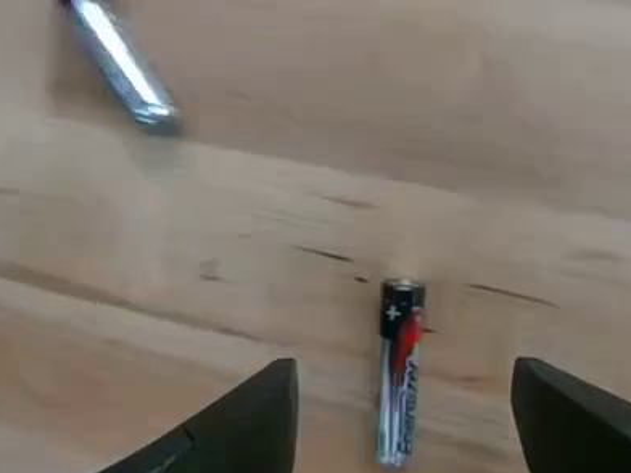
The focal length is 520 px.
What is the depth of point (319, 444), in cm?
14.7
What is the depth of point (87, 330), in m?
0.15
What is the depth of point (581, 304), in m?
0.13
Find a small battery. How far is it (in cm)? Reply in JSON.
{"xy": [403, 312], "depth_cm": 13.1}
